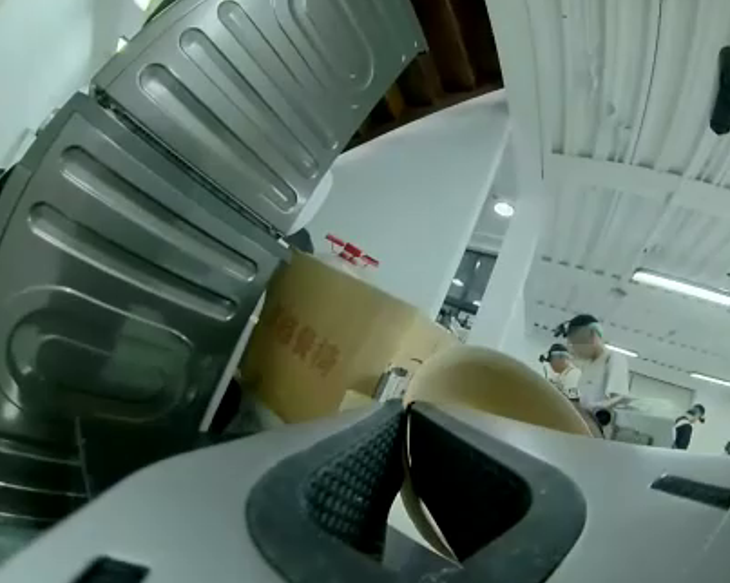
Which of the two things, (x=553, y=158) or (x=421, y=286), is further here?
(x=553, y=158)

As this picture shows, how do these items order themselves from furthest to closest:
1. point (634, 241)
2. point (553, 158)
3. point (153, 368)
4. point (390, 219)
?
point (634, 241)
point (553, 158)
point (390, 219)
point (153, 368)

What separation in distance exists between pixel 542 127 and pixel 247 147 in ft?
6.050

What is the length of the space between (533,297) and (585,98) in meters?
3.958

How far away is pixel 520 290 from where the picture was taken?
1.927 meters

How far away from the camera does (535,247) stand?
79.10 inches

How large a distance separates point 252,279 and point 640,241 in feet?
10.986

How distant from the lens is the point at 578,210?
218.0cm

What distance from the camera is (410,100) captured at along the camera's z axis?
1649 millimetres

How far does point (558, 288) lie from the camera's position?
3.739m

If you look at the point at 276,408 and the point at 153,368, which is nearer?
the point at 153,368

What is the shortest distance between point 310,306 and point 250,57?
25.12 inches

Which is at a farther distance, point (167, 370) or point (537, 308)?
point (537, 308)

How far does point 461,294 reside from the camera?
5.215 m

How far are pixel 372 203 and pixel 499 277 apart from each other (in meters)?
1.159

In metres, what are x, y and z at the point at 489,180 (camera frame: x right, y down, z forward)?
(0.710, -0.644, 1.392)

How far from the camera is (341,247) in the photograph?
97.2cm

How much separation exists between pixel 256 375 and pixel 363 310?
1.409 ft

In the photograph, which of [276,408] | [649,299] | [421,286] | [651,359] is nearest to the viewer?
[276,408]

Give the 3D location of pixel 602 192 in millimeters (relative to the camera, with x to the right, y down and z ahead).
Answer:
(2079, -865, 1795)

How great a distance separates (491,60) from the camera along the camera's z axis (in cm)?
129.7

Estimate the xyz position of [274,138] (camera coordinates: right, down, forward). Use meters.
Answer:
(-0.194, -0.312, 0.513)

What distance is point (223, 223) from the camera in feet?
1.650
